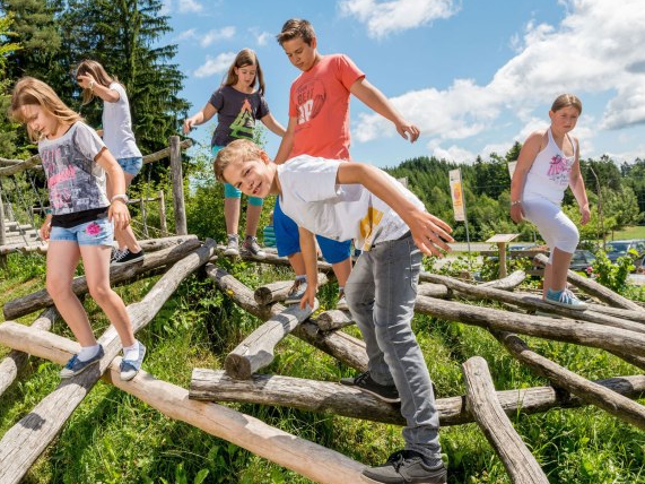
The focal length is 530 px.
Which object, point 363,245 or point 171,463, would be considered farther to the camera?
point 171,463

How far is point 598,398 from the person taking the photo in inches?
124

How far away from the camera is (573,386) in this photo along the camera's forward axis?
3261 mm

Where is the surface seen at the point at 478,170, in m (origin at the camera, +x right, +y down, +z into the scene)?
(22.86, -10.58, 80.42)

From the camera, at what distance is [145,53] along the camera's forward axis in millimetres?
25382

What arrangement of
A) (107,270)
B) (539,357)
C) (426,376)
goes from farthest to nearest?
1. (539,357)
2. (107,270)
3. (426,376)

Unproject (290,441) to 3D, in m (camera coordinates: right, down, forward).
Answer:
(-0.16, 1.01, 2.69)

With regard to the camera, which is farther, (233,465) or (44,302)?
(44,302)

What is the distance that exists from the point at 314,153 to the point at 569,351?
2811 mm

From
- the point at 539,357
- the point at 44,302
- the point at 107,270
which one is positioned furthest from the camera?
the point at 44,302

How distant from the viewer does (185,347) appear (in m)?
4.28

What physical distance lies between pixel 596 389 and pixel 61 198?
3261mm

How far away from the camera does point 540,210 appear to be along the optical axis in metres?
4.02

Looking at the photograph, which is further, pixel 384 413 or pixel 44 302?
pixel 44 302

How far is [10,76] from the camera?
87.7ft

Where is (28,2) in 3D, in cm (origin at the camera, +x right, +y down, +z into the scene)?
(-1498, -1219, 2616)

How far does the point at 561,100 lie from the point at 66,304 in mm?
3665

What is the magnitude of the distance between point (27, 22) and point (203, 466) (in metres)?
29.9

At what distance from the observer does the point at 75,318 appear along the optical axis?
3.05m

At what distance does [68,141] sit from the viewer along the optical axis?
2959 millimetres

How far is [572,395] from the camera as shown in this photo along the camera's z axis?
135 inches

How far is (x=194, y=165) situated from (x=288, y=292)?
6.97 m

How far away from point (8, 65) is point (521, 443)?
3154 cm
